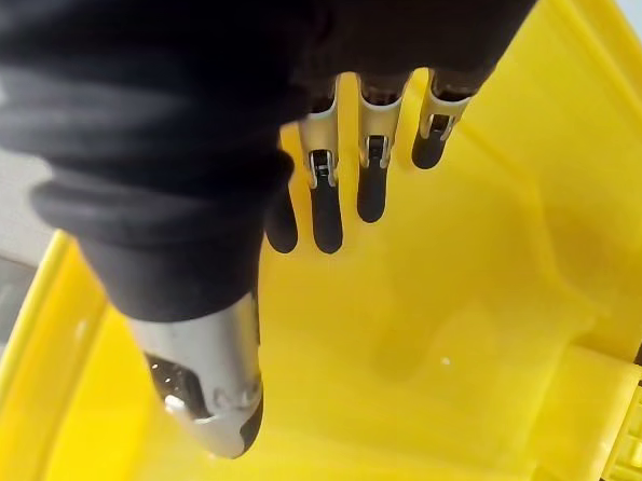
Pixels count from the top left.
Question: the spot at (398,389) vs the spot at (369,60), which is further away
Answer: The spot at (398,389)

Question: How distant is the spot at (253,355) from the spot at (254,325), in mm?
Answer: 9 mm

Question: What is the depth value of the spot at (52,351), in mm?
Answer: 129 mm

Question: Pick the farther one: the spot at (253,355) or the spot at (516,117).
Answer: The spot at (516,117)

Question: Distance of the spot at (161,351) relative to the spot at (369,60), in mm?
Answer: 72 mm

